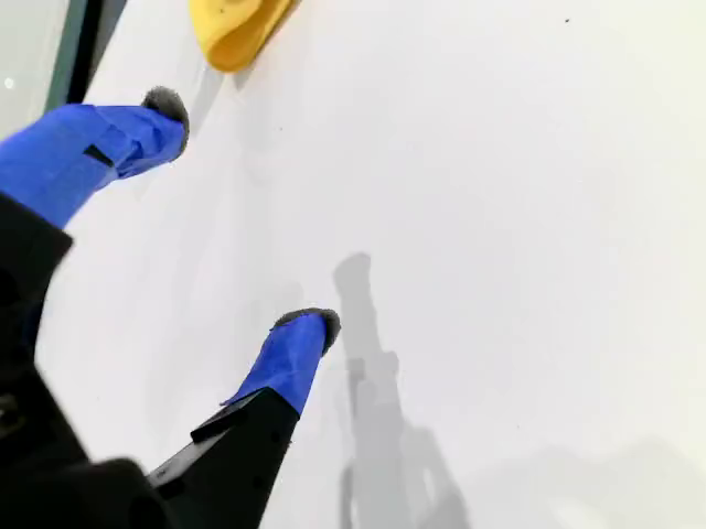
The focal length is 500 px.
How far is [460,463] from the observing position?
146mm

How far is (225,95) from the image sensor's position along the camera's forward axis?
294 mm

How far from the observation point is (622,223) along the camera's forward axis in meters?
0.124

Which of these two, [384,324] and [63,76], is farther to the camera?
[63,76]

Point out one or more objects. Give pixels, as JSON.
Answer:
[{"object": "towel", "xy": [234, 24]}]

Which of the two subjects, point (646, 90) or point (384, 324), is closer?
point (646, 90)

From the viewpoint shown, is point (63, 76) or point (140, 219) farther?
point (63, 76)

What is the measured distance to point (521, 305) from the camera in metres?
0.140

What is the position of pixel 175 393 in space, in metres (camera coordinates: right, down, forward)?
(-0.102, 0.073, 0.282)

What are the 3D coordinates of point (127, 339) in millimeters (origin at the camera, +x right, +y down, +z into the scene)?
(-158, 52, 344)

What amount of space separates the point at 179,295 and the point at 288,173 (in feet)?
0.376

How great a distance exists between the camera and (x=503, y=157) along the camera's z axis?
0.151 m

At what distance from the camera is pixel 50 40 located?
4.920 feet

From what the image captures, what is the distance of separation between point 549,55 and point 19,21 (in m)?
1.752

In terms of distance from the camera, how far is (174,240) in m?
0.313

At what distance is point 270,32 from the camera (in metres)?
0.268

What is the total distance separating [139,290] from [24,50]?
152.5cm

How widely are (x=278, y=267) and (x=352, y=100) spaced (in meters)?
0.080
